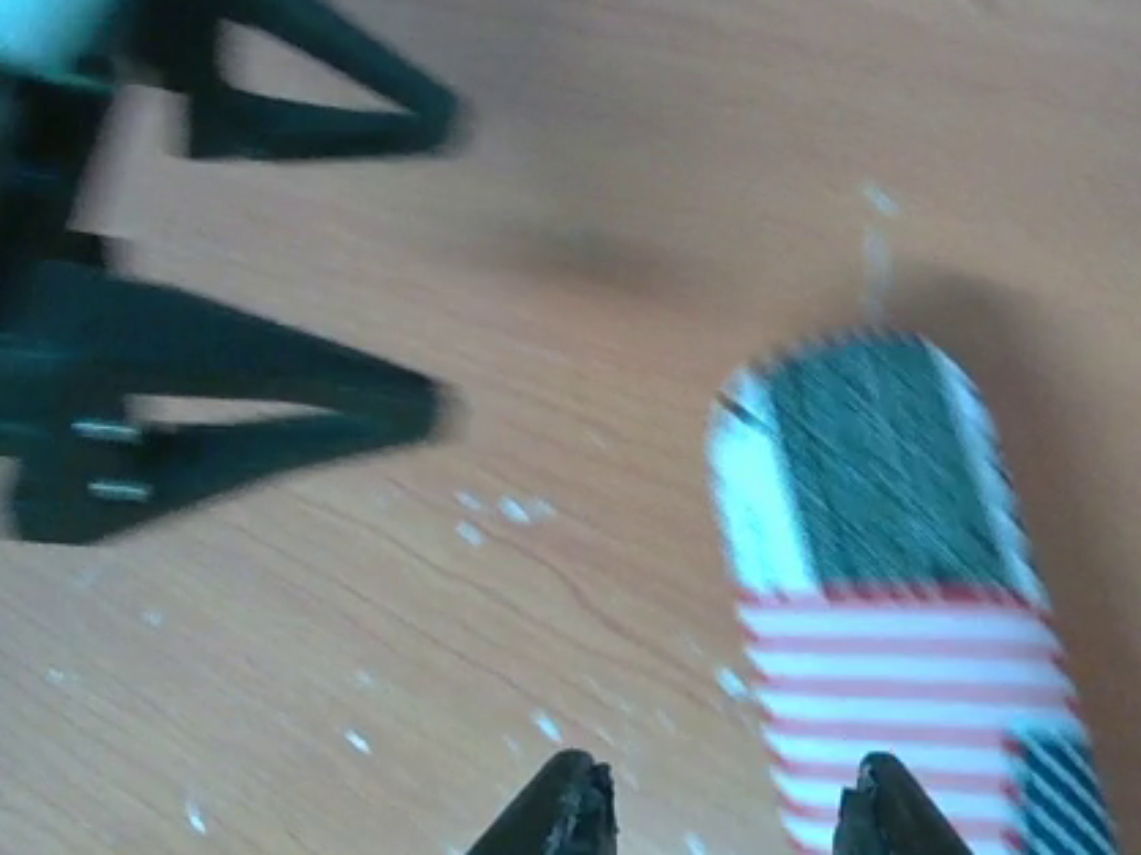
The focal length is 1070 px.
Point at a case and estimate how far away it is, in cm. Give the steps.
Pixel: (902, 599)
Edge pixels: (771, 750), (1062, 665)
Span in pixels = √((1062 - 771)² + (750 - 665)²) = 303 px
Actual span ≈ 5.8 cm
Depth = focal length × actual span / span in pixels = 1070 × 5.8 / 303 = 20.5 cm
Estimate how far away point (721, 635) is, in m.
0.265
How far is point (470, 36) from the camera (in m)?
0.338
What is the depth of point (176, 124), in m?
0.273
